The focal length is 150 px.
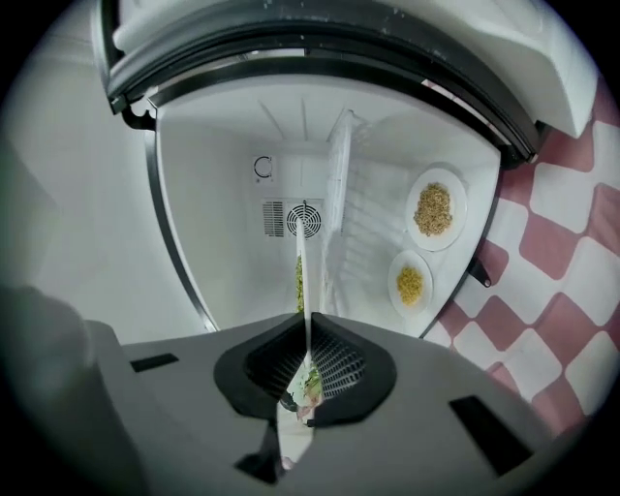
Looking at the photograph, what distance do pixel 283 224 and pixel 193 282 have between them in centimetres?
22.9

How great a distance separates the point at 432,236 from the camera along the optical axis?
0.234 m

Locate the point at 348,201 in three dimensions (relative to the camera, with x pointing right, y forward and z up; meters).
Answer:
(0.090, 0.334, 0.101)

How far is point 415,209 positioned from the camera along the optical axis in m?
0.280

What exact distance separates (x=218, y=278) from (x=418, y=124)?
13.95 inches

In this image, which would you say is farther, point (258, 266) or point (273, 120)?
point (258, 266)

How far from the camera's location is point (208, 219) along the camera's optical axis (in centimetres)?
19.1

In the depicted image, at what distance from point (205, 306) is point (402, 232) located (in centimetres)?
44.6

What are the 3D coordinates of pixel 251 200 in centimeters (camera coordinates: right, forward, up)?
(-13.5, 31.5, 10.2)

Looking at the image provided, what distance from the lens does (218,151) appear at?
0.178m

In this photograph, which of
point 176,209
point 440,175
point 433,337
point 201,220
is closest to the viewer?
point 176,209

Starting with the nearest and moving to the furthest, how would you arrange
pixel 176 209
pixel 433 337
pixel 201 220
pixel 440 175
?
pixel 176 209 < pixel 201 220 < pixel 440 175 < pixel 433 337

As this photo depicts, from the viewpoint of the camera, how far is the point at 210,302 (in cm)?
20.1

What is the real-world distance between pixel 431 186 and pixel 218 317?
0.463 metres

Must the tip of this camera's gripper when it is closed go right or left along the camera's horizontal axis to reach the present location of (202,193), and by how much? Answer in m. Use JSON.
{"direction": "left", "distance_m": 0.141}

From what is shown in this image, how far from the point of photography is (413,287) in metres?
0.274

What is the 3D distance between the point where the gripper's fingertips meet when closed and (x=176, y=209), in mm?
175

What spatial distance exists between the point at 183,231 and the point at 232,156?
0.156 meters

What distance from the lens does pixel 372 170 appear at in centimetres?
29.9

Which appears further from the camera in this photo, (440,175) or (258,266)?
(258,266)

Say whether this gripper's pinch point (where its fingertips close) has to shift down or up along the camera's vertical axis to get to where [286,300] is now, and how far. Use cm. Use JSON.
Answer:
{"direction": "down", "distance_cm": 8.6}

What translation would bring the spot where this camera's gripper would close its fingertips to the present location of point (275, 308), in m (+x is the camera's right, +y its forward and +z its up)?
(-0.073, 0.211, -0.095)

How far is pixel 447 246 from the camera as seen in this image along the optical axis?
7.99 inches

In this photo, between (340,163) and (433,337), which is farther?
(433,337)

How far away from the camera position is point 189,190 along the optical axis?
0.474 feet

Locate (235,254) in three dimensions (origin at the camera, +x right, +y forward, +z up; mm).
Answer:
(-152, 280, -20)

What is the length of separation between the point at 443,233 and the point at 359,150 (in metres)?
0.235
